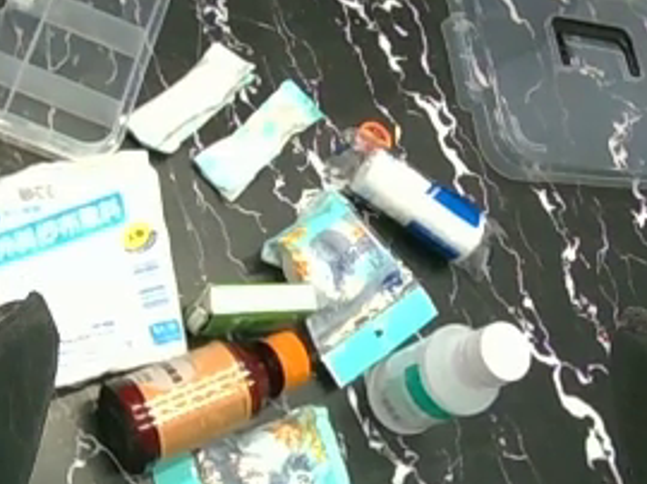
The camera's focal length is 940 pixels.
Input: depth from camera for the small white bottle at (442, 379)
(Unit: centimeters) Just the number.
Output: 46.3
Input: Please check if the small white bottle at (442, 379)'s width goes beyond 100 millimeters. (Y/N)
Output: N
